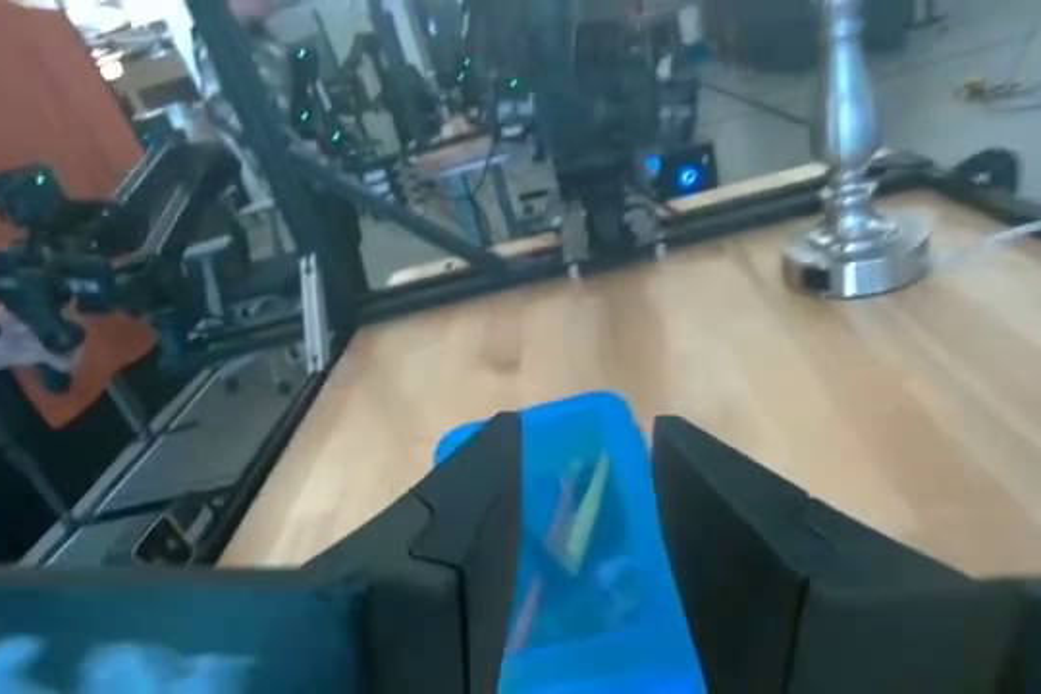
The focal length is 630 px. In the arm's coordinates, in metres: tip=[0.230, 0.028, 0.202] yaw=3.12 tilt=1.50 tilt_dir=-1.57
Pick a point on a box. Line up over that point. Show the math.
Box: at (579, 560)
Where the gripper would land: below the image
Error right in the image ~ -0.040 m
Error up in the image ~ 0.176 m
Image right, in the arm's axes = (cos(yaw), sin(yaw)) = (cos(3.12), sin(3.12)) = (-1.000, 0.022)
Image up, in the arm's axes = (-sin(yaw), cos(yaw)) = (-0.022, -1.000)
Move = error right * image right + error up * image up = -0.040 * (-1.000, 0.022) + 0.176 * (-0.022, -1.000) = (0.036, -0.177) m
Target = tip + move = (0.230, 0.028) + (0.036, -0.177) = (0.266, -0.149) m
Distance to move = sqrt(0.036**2 + (-0.177)**2) = 0.181 m
Lined up to begin with (within 0.02 m)? 0.181 >= 0.02, so no
